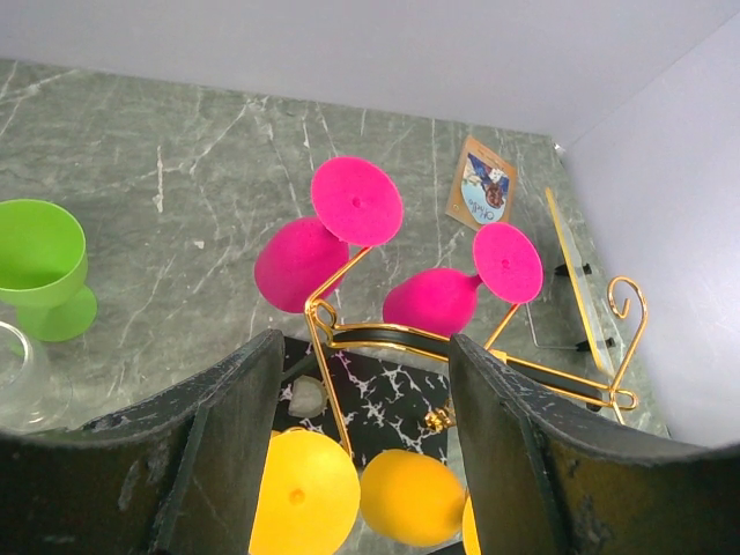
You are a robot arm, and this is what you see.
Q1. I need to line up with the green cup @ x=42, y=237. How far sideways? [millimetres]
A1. left: 295

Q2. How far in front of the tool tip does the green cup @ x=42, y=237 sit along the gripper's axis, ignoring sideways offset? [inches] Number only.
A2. 7.9

